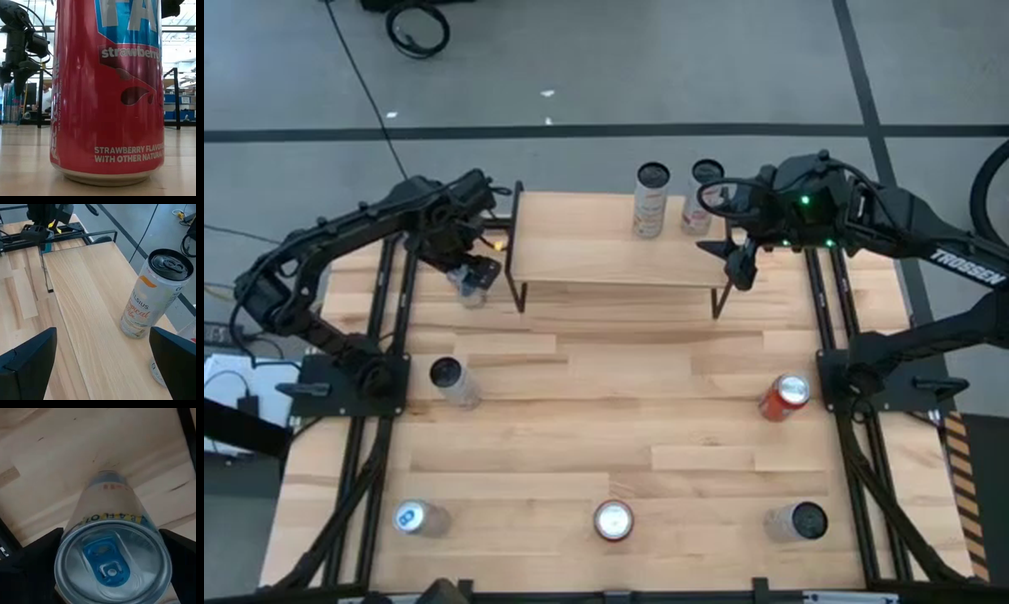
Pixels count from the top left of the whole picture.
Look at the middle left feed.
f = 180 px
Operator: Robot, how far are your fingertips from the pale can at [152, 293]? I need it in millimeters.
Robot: About 134 mm.
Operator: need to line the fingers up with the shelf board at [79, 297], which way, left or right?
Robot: Left.
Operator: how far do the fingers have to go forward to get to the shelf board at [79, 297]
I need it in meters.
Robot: About 0.252 m.
